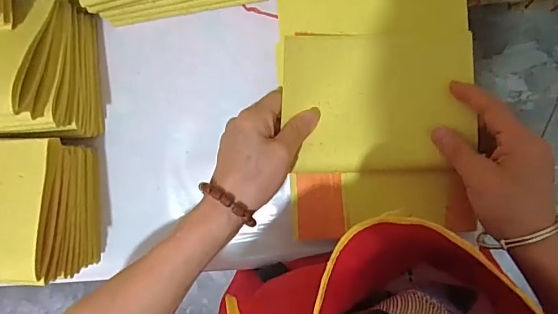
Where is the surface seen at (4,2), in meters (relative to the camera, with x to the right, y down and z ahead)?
(-0.217, -0.122, 0.326)

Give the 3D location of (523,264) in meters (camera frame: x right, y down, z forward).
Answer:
(0.167, 0.073, 0.282)

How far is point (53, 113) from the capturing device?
34.3 centimetres

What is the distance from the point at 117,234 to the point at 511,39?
1.21 meters

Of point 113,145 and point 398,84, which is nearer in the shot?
point 398,84

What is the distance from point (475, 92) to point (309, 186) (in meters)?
0.15

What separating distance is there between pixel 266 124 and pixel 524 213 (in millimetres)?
192

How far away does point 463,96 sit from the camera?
1.058ft

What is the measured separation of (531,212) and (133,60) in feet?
1.22

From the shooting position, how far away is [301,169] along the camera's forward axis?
1.144 feet

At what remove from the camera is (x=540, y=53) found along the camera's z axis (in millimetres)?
1190

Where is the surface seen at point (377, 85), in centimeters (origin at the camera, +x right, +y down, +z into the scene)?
(8.3, -6.0, 34.9)

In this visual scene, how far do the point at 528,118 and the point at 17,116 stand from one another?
1.32 m

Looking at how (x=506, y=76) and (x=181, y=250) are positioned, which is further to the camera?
(x=506, y=76)

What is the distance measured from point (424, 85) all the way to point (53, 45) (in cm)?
31.3

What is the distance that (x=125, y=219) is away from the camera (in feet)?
1.39

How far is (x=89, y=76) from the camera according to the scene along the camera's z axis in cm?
40.1

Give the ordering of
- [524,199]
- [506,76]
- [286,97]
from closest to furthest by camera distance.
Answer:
[524,199] → [286,97] → [506,76]

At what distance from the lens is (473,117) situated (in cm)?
32.3

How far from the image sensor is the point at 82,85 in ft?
1.28

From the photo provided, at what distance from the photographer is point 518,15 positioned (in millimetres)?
1171

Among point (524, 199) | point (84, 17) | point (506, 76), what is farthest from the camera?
point (506, 76)

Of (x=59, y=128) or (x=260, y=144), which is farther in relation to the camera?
(x=59, y=128)
